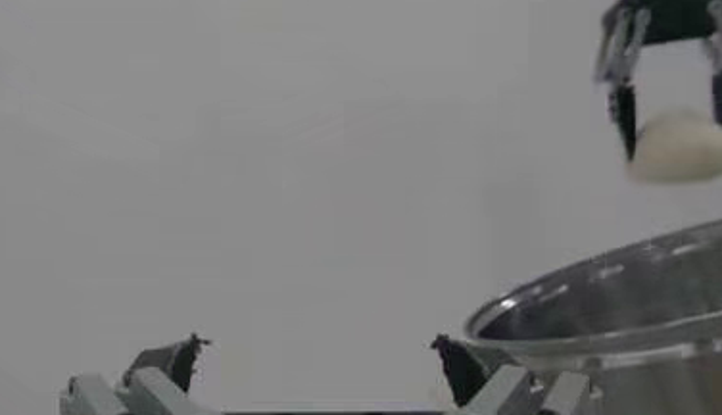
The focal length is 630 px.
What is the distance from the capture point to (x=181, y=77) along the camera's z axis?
0.661m

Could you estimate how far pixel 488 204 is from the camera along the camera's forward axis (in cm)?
72.6

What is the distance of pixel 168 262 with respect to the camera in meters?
0.661

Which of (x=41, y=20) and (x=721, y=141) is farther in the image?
(x=41, y=20)

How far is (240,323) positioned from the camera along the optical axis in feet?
2.220

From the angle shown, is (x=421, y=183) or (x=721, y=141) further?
(x=421, y=183)

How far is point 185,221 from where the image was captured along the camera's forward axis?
26.12 inches

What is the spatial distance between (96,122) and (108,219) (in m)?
0.105

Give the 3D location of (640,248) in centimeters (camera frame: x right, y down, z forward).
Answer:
(22.7, 3.4, 54.7)

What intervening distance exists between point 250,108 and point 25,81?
0.787ft

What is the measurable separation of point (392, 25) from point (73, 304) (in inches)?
18.08

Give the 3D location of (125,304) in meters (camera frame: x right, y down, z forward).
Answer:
(-0.252, 0.104, 0.652)

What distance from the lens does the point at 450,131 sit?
718mm

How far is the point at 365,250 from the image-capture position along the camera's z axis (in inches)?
27.63

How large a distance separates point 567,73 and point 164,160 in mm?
463

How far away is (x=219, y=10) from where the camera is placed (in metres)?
0.668

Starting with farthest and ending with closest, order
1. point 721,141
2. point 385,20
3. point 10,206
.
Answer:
point 385,20, point 10,206, point 721,141
